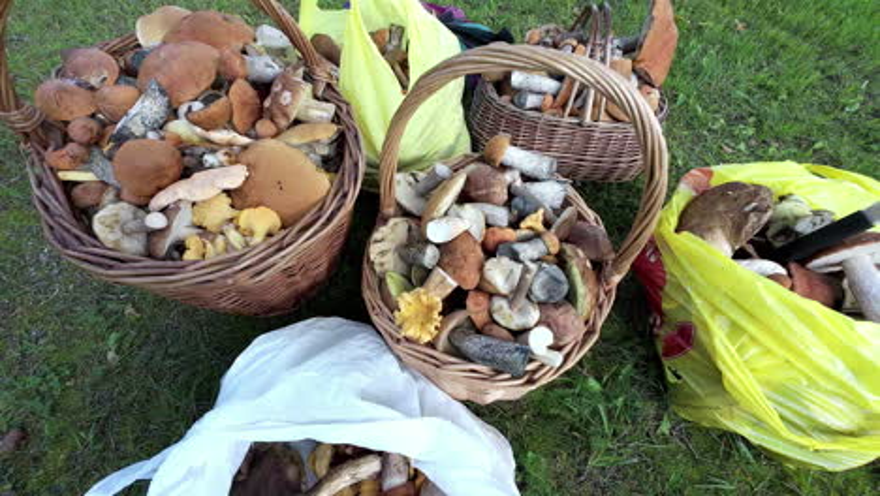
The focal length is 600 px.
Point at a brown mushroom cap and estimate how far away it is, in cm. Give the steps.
Location: (281, 181)
Edge pixels: (239, 160), (322, 198)
Size in pixels = sqrt((322 - 239)^2 + (198 - 160)^2) = 91 px
Real size ≈ 11.3 cm
Distance = focal length * real size / size in pixels = 600 * 11.3 / 91 = 74.5 cm
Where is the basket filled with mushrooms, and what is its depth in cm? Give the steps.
Location: (499, 247)
Edge pixels: (446, 389), (570, 59)
Size in pixels = sqrt((570 - 446)^2 + (389 - 59)^2) = 353 px
Real size ≈ 43.9 cm
Distance = focal length * real size / size in pixels = 600 * 43.9 / 353 = 74.6 cm
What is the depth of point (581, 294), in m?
0.733
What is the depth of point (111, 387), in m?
0.949
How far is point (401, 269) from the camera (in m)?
0.796
